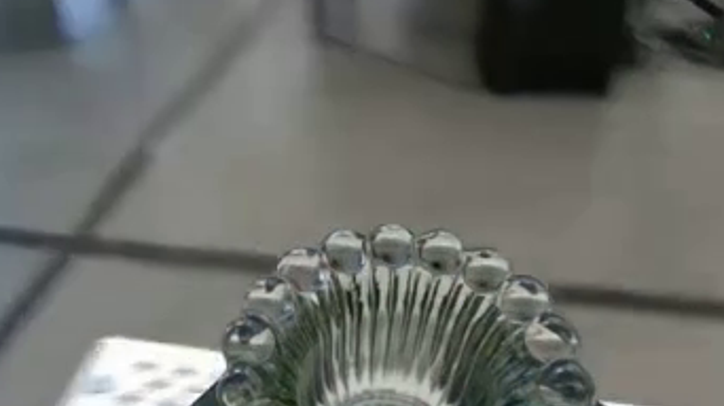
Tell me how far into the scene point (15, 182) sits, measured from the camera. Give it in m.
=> 2.16
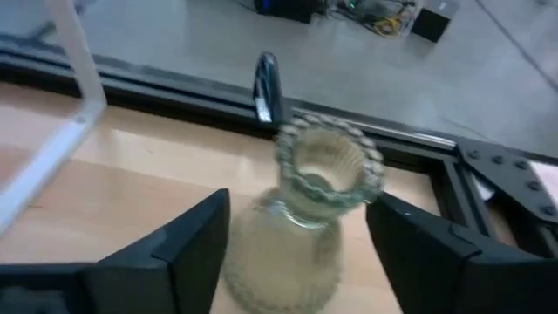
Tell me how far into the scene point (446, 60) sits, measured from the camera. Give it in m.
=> 2.29
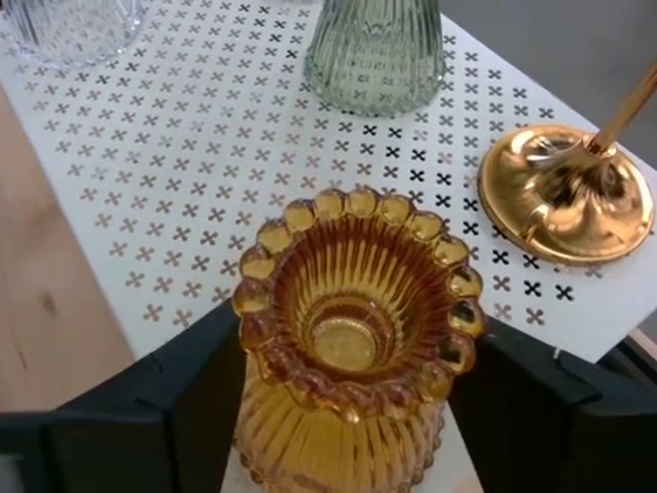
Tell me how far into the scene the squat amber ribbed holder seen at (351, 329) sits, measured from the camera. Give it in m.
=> 0.10
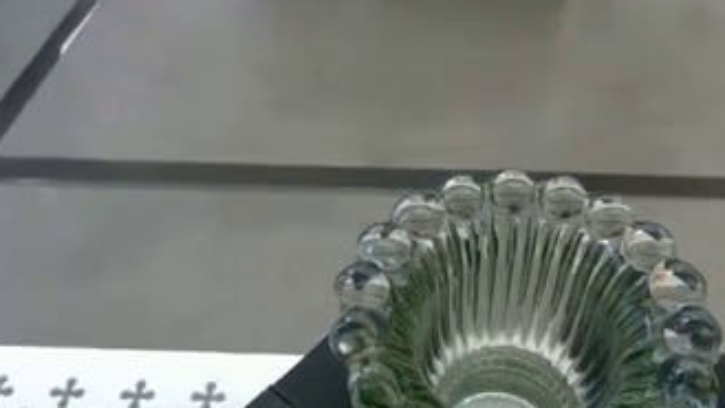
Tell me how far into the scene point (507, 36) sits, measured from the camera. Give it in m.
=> 2.08
